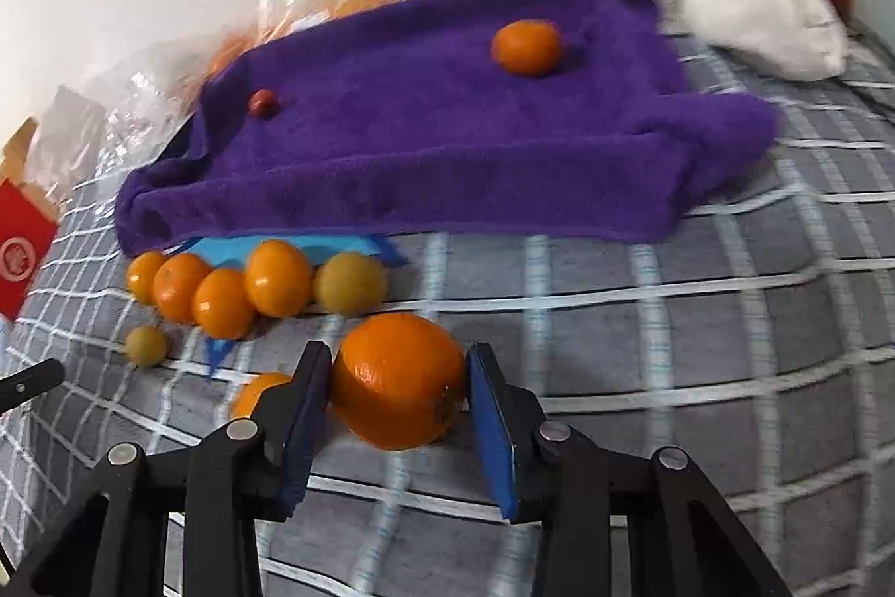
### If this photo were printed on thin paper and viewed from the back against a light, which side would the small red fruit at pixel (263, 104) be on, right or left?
right

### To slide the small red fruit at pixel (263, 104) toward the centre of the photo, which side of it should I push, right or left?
left

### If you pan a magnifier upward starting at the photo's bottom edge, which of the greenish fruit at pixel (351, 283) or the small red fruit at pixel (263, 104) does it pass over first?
the greenish fruit

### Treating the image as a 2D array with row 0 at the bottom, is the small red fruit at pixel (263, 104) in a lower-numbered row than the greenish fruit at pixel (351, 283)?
no

